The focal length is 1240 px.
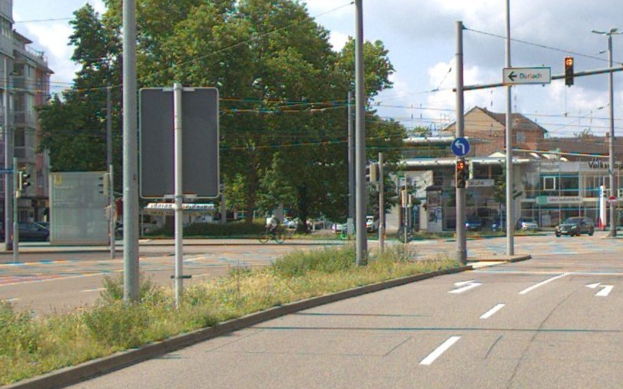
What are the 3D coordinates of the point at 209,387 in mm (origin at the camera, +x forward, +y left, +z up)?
(11178, 893, -1633)

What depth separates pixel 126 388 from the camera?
11.1m

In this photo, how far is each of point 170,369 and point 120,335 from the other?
1407mm

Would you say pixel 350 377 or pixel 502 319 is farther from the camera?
pixel 502 319

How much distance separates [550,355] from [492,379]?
2.00 metres

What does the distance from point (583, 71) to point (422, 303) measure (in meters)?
18.8

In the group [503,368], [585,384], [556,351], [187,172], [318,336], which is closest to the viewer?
[585,384]

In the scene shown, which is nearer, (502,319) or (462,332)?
(462,332)

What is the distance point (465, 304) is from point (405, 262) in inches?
430

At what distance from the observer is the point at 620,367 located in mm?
12291

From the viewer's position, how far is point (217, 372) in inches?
481

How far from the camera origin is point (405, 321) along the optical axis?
17819 millimetres

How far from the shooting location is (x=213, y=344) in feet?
48.1

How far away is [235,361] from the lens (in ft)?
42.9

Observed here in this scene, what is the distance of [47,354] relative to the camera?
12.8 meters

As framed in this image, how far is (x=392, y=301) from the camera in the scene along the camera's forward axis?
2166cm

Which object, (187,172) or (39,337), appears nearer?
(39,337)

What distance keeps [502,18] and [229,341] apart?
25.0 metres

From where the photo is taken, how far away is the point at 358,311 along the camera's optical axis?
19243 mm

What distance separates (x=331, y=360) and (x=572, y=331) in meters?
4.55

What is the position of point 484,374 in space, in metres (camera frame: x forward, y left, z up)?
(11.99, -1.67, -1.68)

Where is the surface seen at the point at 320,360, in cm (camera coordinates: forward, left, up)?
(1303, -10, -166)

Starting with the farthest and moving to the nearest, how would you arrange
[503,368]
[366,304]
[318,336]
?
[366,304]
[318,336]
[503,368]
